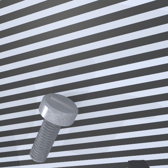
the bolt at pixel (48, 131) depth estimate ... 0.189 meters
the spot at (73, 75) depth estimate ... 0.193 meters
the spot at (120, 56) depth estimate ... 0.181 meters
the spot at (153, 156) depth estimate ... 0.201 meters
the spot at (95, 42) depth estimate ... 0.182 meters
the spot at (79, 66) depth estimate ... 0.190 meters
